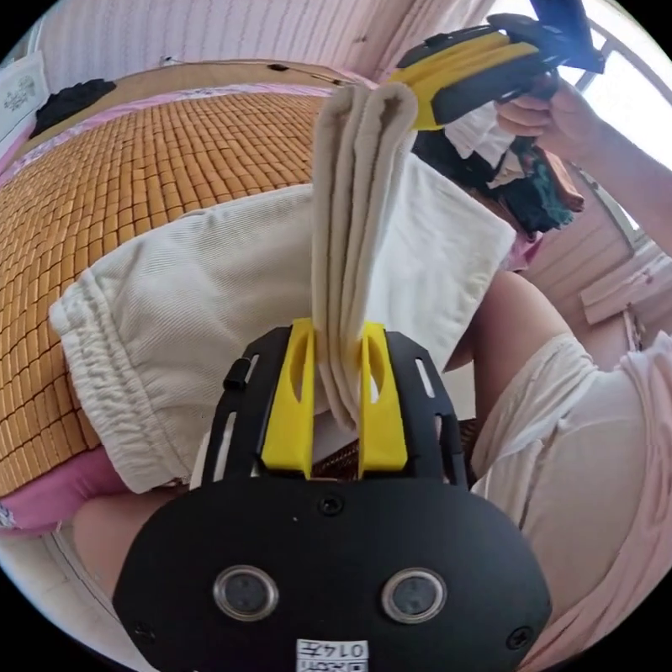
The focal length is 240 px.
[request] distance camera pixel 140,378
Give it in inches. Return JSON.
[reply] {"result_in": 6.8}
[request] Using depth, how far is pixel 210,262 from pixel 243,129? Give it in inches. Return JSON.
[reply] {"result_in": 22.5}
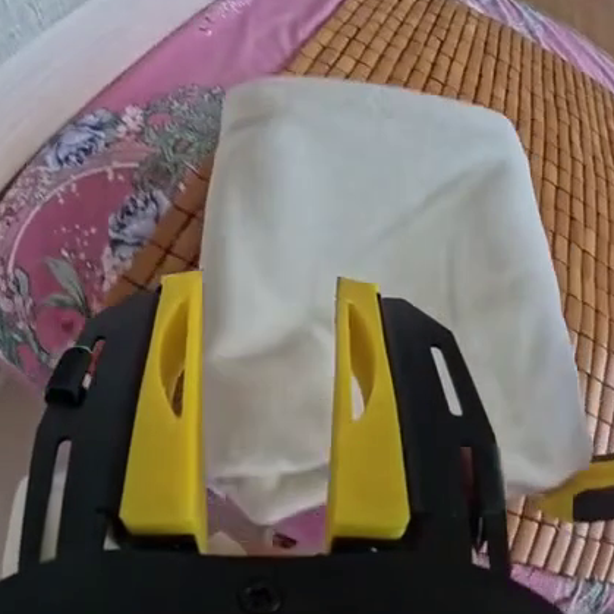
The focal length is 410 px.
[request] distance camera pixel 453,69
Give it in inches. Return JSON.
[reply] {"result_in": 21.1}
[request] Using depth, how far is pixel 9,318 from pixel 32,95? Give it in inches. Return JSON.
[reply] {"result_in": 8.7}
